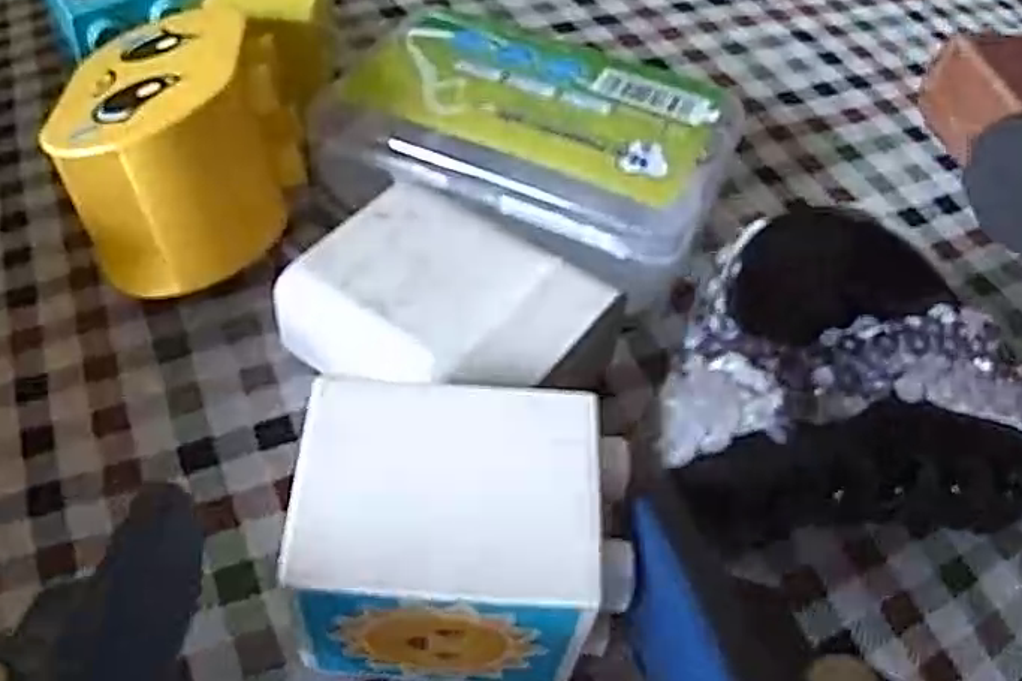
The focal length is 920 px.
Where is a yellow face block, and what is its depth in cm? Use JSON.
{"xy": [169, 135], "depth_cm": 14.5}
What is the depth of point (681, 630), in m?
0.089
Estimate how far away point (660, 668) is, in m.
0.095
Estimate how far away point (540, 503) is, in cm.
10.9
